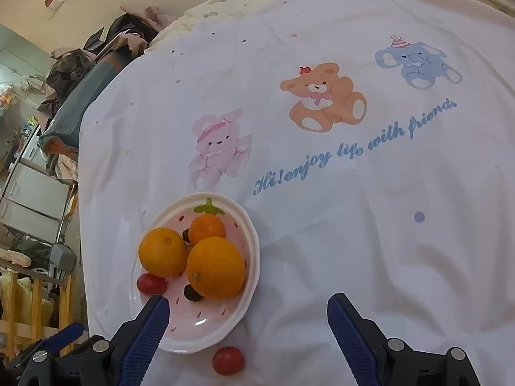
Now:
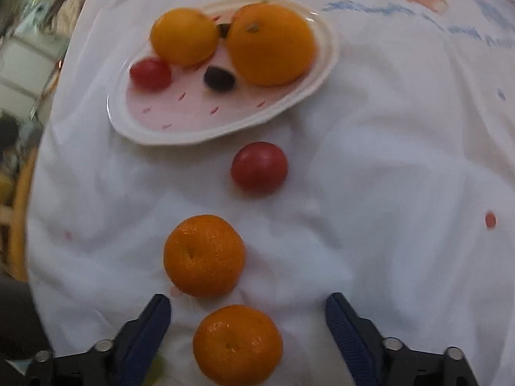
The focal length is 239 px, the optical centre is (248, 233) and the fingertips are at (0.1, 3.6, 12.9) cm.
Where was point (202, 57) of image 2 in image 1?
[180, 269]
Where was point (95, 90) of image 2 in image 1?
[116, 286]
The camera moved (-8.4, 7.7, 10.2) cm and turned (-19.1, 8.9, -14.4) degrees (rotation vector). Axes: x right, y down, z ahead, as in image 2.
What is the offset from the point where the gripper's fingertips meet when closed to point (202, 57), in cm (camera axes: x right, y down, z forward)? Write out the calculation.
Match in image 1: (180, 269)
Lens distortion: too large to triangulate
Depth ≈ 16.2 cm
Right of the camera ≈ -3.9 cm
Down from the camera ≈ -15.3 cm
From the fingertips = (right, down, depth) - fingertips = (-3.9, -15.3, 16.2) - (0.1, 3.6, 12.9) = (-4.0, -18.9, 3.3) cm
Would the fingertips close on that exact spot? no
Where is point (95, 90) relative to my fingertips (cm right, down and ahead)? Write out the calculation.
Match in image 1: (116, 286)
Lens distortion: too large to triangulate
Depth ≈ 18.9 cm
Right of the camera ≈ -16.9 cm
Down from the camera ≈ -15.9 cm
From the fingertips = (right, down, depth) - fingertips = (-16.9, -15.9, 18.9) - (0.1, 3.6, 12.9) = (-17.0, -19.5, 6.0) cm
Would the fingertips close on that exact spot? no
